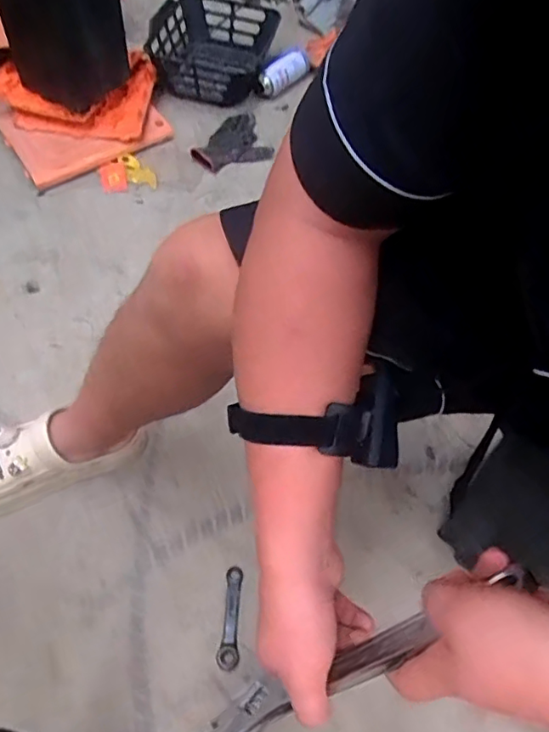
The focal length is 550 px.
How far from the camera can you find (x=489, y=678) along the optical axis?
268mm

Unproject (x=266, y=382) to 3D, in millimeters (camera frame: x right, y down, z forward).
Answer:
(-5, 11, 361)

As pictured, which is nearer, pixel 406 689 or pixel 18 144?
pixel 406 689

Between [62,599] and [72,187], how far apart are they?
2.639 feet

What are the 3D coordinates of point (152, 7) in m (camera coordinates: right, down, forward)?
(-0.341, -1.003, 1.549)

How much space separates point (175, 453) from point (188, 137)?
77.3 cm

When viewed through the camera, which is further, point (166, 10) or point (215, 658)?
point (166, 10)

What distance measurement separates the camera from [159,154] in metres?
1.221

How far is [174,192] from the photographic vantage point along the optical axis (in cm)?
116.6

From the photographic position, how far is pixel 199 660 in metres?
0.722

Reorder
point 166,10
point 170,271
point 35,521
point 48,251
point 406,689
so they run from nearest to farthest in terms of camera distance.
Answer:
1. point 406,689
2. point 170,271
3. point 35,521
4. point 48,251
5. point 166,10

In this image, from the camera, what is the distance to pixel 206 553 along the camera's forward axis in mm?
782

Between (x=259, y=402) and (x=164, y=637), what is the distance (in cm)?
51.1

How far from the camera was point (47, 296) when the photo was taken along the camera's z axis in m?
1.001

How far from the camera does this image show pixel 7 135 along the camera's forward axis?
3.831 ft

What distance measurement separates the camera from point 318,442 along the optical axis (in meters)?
0.364

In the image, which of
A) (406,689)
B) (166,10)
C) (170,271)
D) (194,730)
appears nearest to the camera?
(406,689)

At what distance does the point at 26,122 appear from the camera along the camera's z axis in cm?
117.8

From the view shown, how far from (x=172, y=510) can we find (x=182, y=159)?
0.795 m

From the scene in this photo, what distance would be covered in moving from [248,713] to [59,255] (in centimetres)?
85.8

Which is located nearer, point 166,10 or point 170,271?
point 170,271

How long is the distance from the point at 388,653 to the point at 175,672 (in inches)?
17.88

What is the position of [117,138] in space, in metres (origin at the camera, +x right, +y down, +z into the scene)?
(-0.340, -0.493, 1.203)
